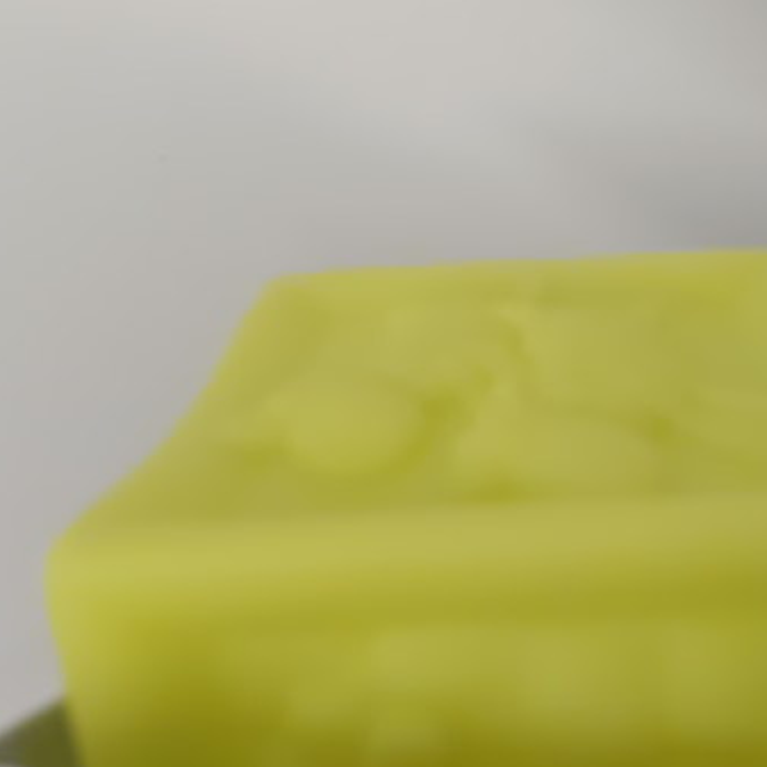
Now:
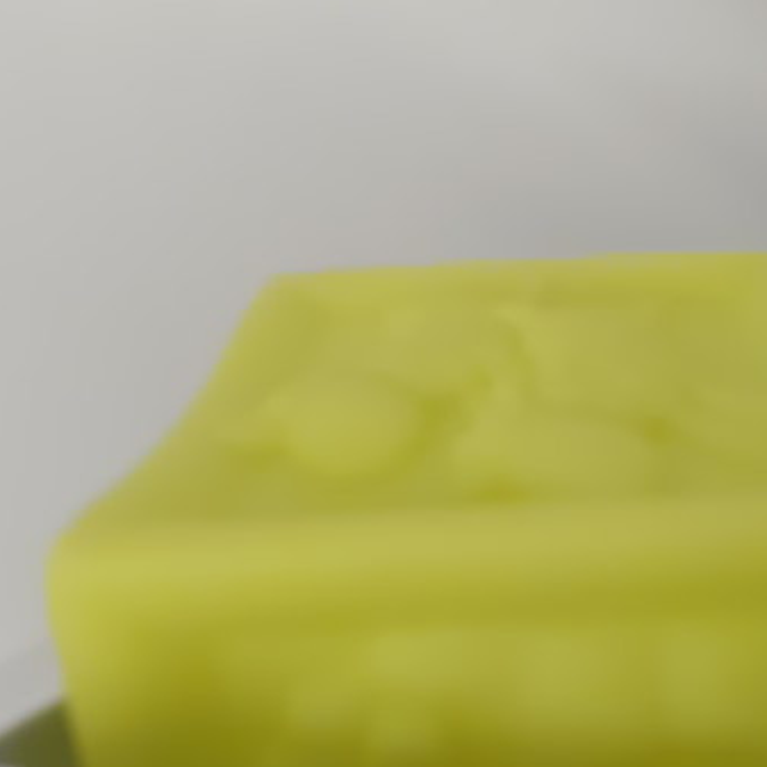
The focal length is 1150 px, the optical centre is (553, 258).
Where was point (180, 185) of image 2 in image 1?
[65, 265]
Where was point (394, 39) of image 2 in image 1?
[343, 76]
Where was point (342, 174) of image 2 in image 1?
[277, 250]
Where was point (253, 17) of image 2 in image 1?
[156, 46]
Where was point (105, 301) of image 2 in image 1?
out of view
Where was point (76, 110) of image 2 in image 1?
out of view
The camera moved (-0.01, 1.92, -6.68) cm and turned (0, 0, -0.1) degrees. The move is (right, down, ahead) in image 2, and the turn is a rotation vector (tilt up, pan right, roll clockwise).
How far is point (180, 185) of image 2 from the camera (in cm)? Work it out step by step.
Match in image 1: (65, 265)
Lens distortion: small
Corrected for the turn = (65, 265) rotated by (0, 0, 0.1) degrees = (65, 264)
Parallax in x = 65 − 180 = -115 px
Pixels from centre = 65 − 553 = -488 px
Depth = (focal length × move right − pixels from centre × move ahead) / parallax = (1150 × (-0.01) − (-488) × (-6.68)) / (-115) = (-11.5 − 3259.84) / (-115) = -3271.34 / (-115) = 28.4 cm
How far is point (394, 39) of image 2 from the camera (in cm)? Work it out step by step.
Match in image 1: (343, 76)
Lens distortion: small
Corrected for the turn = (343, 76) rotated by (0, 0, 0.1) degrees = (343, 76)
Parallax in x = 343 − 394 = -51 px
Pixels from centre = 343 − 553 = -210 px
Depth = (focal length × move right − pixels from centre × move ahead) / parallax = (1150 × (-0.01) − (-210) × (-6.68)) / (-51) = (-11.5 − 1402.8) / (-51) = -1414.3 / (-51) = 27.7 cm
